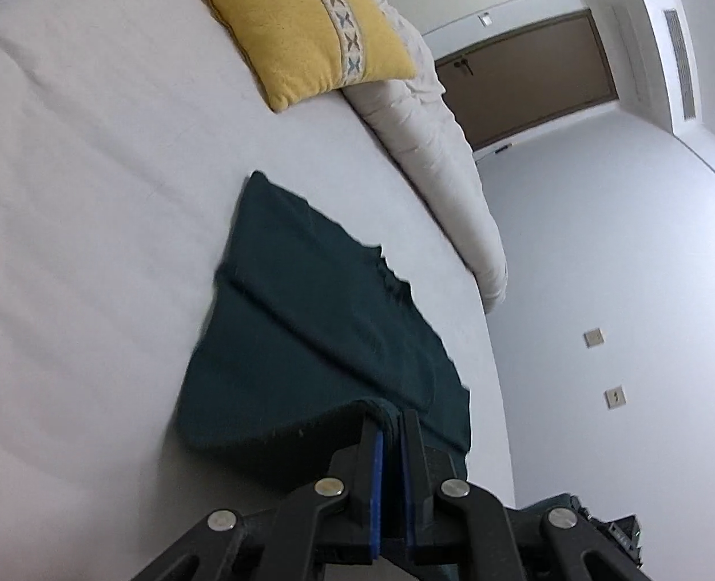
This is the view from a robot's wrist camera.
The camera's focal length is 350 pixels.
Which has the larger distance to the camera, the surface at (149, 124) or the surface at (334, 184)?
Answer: the surface at (334, 184)
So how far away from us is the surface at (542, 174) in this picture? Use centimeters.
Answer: 221.8 cm
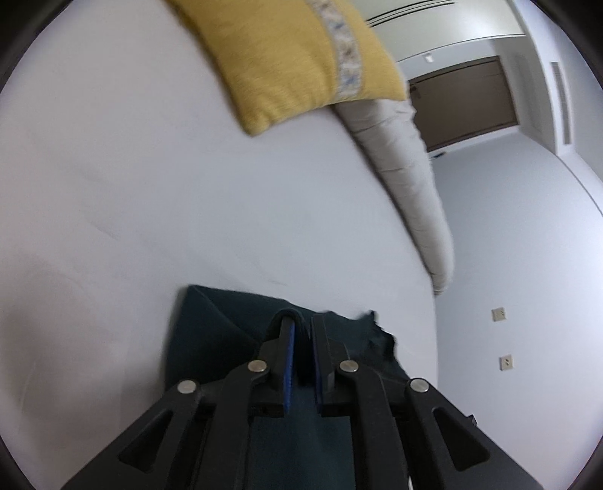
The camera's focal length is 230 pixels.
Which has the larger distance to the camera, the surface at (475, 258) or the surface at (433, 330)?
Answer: the surface at (475, 258)
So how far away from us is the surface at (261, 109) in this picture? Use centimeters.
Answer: 20.3 cm
